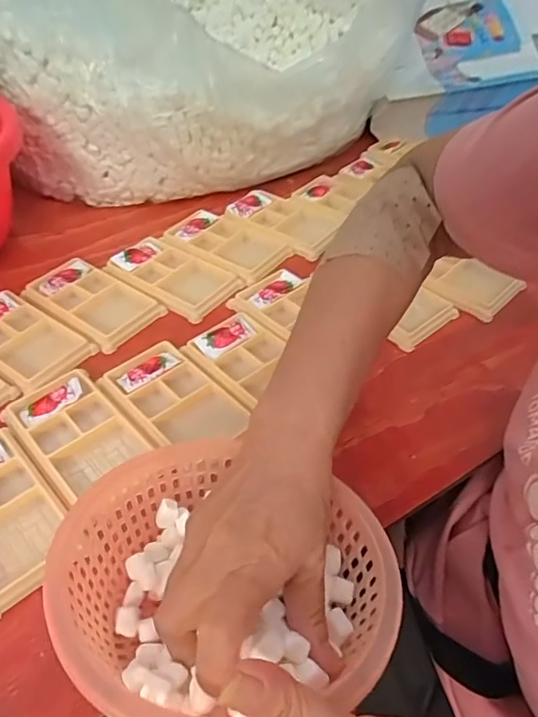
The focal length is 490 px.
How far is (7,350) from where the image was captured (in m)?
0.433

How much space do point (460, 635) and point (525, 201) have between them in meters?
0.269

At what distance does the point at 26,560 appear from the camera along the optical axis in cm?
29.5

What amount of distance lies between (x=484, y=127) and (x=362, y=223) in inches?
3.14

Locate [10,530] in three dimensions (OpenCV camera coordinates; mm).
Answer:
(-183, 122, 312)

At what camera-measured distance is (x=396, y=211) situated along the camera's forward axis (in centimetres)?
33.9

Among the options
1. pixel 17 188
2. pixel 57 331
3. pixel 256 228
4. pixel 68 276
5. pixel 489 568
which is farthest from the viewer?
pixel 17 188

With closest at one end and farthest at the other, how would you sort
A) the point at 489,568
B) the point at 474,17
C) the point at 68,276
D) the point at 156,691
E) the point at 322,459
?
the point at 156,691
the point at 322,459
the point at 489,568
the point at 68,276
the point at 474,17

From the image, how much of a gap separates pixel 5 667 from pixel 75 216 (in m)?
0.511

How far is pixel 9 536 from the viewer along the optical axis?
1.009ft

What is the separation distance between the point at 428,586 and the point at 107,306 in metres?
0.380

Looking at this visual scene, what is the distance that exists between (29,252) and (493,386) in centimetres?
49.5

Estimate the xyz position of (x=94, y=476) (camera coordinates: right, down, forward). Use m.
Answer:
(-0.134, 0.092, 0.352)

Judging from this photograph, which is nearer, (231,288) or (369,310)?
(369,310)

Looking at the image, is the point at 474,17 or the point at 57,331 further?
the point at 474,17

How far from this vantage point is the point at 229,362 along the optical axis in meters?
0.443

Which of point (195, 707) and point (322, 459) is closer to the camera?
point (195, 707)

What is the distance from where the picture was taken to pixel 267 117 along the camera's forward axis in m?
0.613

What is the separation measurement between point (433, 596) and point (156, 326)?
333mm

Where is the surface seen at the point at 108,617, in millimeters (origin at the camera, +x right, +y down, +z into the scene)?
(-92, 148, 249)

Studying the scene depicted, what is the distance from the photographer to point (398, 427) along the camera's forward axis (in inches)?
15.81

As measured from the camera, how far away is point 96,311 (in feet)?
1.568

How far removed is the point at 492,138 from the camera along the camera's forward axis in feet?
1.001
